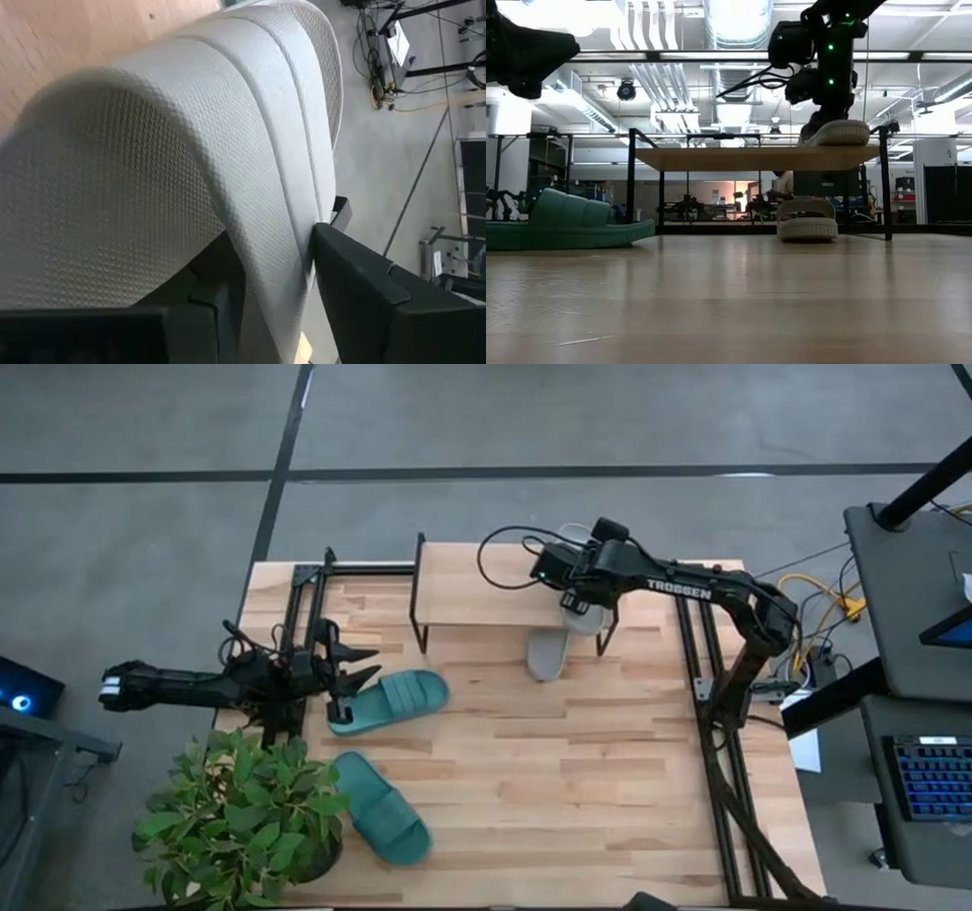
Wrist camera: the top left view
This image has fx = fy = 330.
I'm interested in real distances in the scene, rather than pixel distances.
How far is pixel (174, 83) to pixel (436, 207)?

4508 mm

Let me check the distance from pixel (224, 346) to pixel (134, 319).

34 mm

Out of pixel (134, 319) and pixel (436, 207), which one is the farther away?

Pixel (436, 207)

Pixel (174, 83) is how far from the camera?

72 mm

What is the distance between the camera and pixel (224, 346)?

63 mm

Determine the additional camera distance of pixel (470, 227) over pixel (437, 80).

618 mm

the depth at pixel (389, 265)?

74 mm

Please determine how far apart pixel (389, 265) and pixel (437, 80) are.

4213 mm

